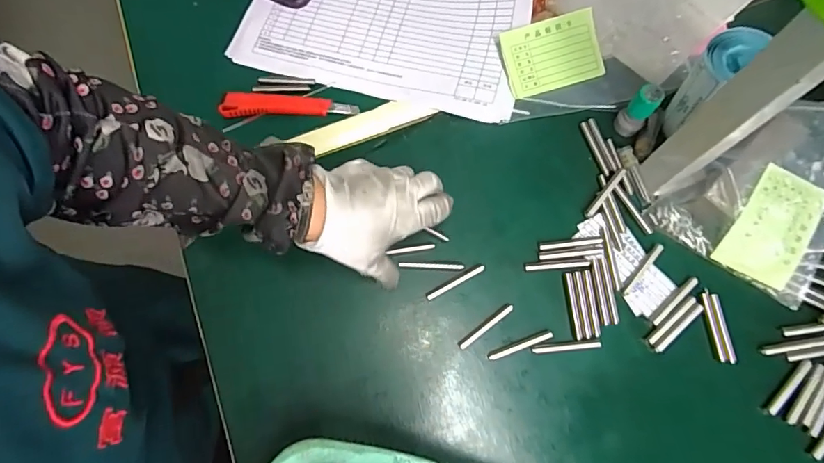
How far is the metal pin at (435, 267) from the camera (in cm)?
43.6
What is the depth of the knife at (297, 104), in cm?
49.0
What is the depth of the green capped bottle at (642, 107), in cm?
44.3
